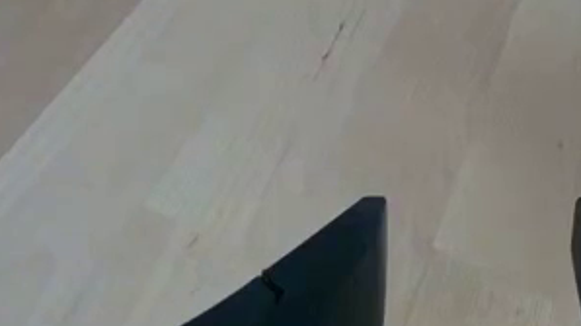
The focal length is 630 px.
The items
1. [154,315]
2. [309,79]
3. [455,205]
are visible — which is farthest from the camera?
[309,79]

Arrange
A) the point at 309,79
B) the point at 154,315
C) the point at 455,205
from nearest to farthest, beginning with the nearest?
the point at 154,315 < the point at 455,205 < the point at 309,79

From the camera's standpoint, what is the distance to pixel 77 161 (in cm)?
22.3

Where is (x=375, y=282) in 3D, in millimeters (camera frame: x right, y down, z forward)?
(12, 17, 92)

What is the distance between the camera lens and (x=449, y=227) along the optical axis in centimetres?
22.4

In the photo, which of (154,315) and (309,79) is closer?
(154,315)

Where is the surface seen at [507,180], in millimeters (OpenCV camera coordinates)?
(84, 7, 236)

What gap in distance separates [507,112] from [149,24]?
0.482ft

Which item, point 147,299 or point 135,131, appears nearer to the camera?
point 147,299

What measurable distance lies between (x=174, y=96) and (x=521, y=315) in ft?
0.478

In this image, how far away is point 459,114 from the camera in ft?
0.815

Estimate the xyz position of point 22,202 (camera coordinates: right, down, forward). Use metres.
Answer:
(-0.082, 0.012, 0.215)

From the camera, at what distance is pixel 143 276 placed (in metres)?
0.207

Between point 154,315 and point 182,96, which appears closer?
point 154,315

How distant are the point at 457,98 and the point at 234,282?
0.114 metres

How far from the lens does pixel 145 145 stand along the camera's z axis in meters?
0.228

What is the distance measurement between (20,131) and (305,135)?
94 mm

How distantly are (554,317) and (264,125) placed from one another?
0.124 meters

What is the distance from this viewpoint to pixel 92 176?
0.726 feet

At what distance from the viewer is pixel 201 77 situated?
244 millimetres

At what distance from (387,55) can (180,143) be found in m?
0.090

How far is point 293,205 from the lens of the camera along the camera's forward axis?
0.223 meters

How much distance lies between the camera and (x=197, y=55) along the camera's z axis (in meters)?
0.248
